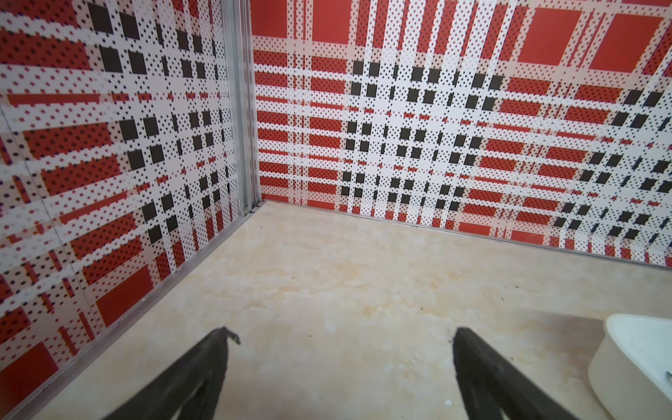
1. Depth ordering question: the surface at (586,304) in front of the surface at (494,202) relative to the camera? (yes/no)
yes
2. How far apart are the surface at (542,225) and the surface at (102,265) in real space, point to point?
30.8 inches
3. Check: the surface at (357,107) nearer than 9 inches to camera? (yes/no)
no
